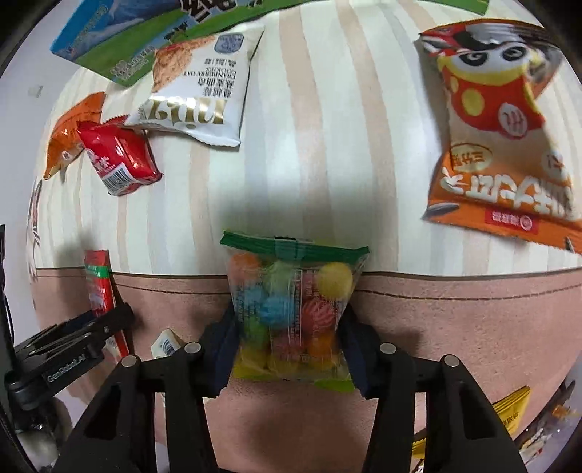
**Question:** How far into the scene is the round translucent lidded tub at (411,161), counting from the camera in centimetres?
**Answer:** This photo doesn't show any round translucent lidded tub.

